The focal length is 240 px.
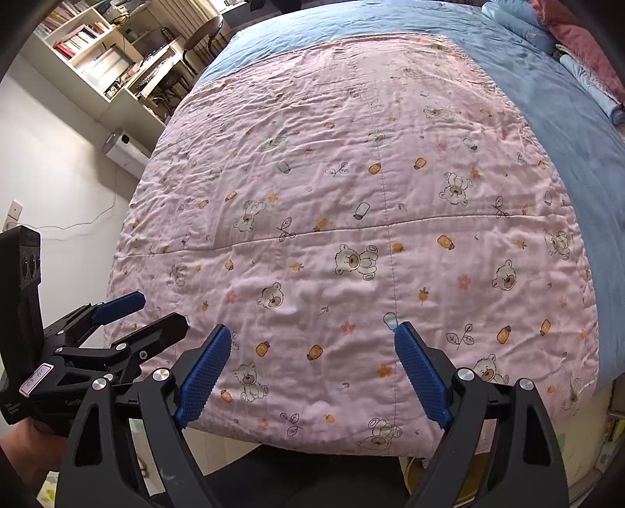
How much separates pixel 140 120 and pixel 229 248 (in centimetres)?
147.0

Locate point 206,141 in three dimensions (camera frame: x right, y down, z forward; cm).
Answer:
(-25.7, -29.8, 49.8)

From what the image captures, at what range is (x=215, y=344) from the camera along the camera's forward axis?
0.341 feet

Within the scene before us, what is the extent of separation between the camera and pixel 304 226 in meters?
0.34

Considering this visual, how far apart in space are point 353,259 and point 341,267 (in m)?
0.02

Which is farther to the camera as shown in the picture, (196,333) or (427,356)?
(196,333)

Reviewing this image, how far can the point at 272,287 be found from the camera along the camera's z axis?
32.6cm

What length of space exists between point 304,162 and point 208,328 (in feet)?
1.01

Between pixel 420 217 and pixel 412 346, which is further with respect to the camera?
pixel 420 217

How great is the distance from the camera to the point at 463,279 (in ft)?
0.81

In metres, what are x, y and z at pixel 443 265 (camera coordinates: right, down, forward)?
(0.163, 0.003, 0.262)

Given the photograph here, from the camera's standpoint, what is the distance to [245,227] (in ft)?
1.21

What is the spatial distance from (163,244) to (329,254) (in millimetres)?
345

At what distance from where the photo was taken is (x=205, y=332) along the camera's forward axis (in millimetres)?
335

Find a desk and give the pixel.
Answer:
(159, 74)

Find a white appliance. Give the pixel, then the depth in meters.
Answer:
(124, 152), 1.058 meters

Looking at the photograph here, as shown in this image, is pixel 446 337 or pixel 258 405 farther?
pixel 258 405

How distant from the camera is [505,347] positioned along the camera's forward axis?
205 millimetres

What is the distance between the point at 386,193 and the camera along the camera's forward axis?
31.6 centimetres
